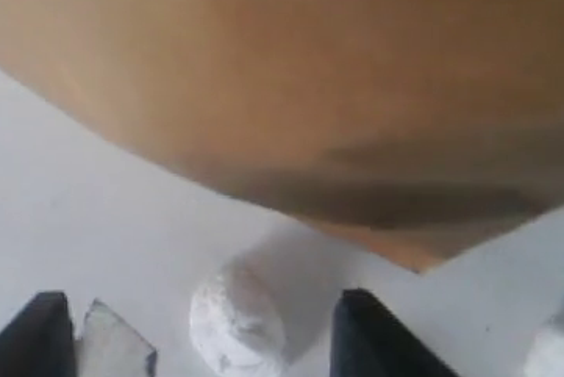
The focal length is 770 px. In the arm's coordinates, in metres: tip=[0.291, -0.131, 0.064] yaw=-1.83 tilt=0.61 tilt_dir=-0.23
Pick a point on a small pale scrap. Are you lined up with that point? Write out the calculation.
Small pale scrap: at (117, 360)
Where the gripper would land if it went straight down: (204, 345)
Error right in the picture ≈ -0.020 m
Error up in the picture ≈ -0.003 m
Picture right, in the arm's axes = (cos(yaw), sin(yaw)) = (cos(-1.83), sin(-1.83)) = (-0.256, -0.967)
Picture up, in the arm's axes = (-sin(yaw), cos(yaw)) = (0.967, -0.256)
Move = error right · picture right + error up · picture up = -0.020 · (-0.256, -0.967) + (-0.003) · (0.967, -0.256) = (0.002, 0.020) m
New position = tip + move = (0.291, -0.131) + (0.002, 0.020) = (0.293, -0.111) m
Distance to move = √(0.002² + 0.020²) = 0.02010 m
Lined up (within 0.02 m)? 0.02010 ≥ 0.02, so no
